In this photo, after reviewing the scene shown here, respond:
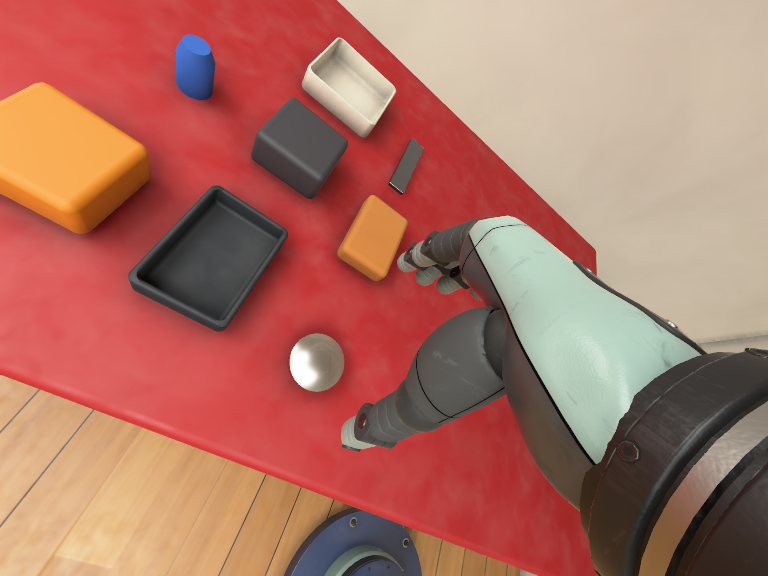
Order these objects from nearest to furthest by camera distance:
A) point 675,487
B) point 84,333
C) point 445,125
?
point 675,487 < point 84,333 < point 445,125

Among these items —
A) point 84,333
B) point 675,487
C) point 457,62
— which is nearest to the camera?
point 675,487

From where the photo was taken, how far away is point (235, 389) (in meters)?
0.31

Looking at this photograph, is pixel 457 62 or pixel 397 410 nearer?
pixel 397 410

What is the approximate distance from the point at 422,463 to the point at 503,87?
0.82m

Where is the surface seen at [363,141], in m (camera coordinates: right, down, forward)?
(-0.033, -0.235, 0.508)

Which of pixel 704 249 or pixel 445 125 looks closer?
pixel 445 125

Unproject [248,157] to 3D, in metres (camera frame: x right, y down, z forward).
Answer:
(-0.168, -0.162, 0.392)

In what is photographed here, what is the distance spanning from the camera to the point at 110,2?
36.1 cm

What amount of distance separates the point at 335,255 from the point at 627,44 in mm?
729

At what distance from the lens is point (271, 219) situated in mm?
353

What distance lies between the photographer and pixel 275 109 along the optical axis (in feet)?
1.43

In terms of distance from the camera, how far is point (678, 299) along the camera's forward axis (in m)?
1.09

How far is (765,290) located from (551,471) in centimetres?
142.2

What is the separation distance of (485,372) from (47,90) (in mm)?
395

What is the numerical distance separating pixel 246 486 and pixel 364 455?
2.549ft

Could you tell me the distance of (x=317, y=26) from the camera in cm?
53.6

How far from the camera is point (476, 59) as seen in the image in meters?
0.72

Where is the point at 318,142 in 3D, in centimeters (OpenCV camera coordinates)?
(-8.1, -18.1, 39.3)

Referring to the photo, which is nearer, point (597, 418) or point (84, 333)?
point (597, 418)

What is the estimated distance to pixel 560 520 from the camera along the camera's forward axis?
477 millimetres

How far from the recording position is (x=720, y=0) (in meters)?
0.54

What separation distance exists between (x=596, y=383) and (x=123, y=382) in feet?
1.10
